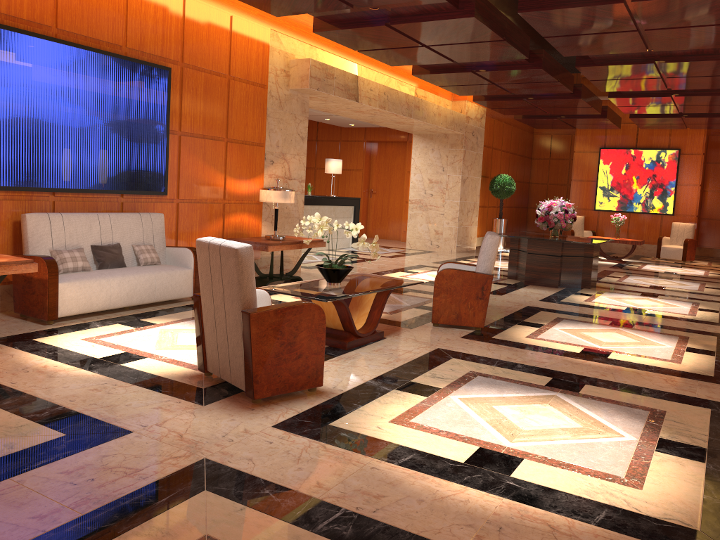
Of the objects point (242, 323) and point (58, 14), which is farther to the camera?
point (58, 14)

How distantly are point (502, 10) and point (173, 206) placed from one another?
18.9ft

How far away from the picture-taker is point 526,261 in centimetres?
974

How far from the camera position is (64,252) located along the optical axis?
5780mm

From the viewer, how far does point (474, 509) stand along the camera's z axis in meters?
2.64

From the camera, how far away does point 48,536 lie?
227cm

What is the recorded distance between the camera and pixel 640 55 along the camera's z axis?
8.56m

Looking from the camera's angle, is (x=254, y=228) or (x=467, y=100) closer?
(x=254, y=228)

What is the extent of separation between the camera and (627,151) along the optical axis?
1681 centimetres

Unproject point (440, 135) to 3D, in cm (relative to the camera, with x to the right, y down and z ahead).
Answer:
(188, -256, 1455)

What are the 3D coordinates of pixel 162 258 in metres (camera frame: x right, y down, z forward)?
(-2.18, 0.15, 6.90)

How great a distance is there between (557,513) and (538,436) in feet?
2.87

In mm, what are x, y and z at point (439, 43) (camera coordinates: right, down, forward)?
(1030, -2627, 8109)

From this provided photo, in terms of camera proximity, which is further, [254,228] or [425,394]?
[254,228]

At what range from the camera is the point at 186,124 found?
745cm

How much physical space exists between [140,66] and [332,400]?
4.62 meters

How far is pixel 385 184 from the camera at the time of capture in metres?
17.2

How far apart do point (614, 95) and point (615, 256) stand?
584 centimetres

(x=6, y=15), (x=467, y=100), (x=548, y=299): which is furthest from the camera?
(x=467, y=100)

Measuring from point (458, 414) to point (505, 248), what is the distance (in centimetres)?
1324

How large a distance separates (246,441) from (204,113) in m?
5.36

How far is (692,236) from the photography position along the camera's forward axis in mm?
15640

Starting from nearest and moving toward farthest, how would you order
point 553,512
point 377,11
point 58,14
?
point 553,512 < point 58,14 < point 377,11
